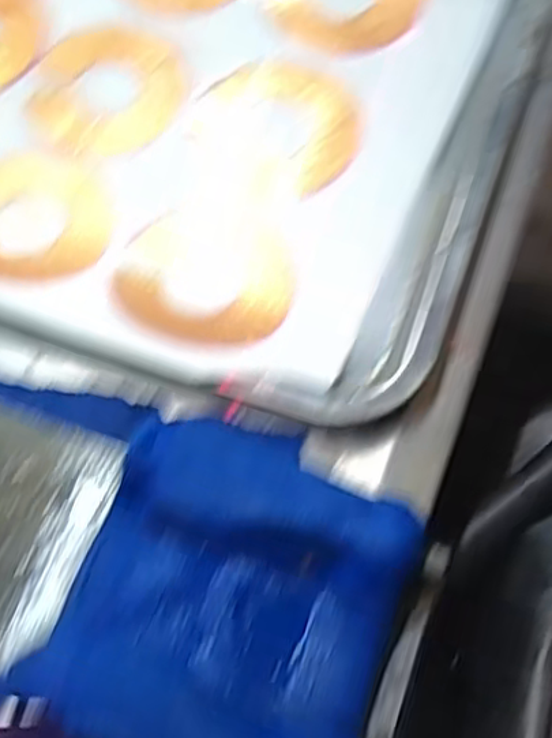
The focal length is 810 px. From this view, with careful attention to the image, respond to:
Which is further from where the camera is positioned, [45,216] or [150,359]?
[45,216]

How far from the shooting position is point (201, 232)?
39.5cm

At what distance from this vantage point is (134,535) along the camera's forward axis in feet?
1.01

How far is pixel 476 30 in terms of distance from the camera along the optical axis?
17.12 inches

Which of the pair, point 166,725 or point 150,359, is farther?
point 150,359

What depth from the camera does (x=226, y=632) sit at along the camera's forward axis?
0.970 ft

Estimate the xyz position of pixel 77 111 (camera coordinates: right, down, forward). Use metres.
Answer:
(-0.105, -0.135, 0.419)

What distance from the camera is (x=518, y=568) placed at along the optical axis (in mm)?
367

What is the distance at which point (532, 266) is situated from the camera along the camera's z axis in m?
0.98

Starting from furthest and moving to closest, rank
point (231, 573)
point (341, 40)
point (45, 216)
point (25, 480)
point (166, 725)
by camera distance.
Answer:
point (341, 40), point (45, 216), point (25, 480), point (231, 573), point (166, 725)

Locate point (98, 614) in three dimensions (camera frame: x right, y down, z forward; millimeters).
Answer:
(-66, 91, 293)

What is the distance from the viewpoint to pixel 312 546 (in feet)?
0.97

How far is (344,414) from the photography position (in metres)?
0.34

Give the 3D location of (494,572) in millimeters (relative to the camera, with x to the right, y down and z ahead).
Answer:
(95, 90, 370)

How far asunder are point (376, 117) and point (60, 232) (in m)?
0.17

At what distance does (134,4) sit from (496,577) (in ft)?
1.15

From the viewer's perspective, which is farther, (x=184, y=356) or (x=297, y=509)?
(x=184, y=356)

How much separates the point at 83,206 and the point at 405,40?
0.19 metres

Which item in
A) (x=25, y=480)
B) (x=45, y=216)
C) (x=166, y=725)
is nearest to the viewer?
(x=166, y=725)

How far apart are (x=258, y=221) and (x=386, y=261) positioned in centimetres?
6.4

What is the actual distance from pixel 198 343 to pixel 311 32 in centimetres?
20.3

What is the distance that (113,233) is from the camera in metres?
0.39

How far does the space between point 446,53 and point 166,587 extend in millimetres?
302
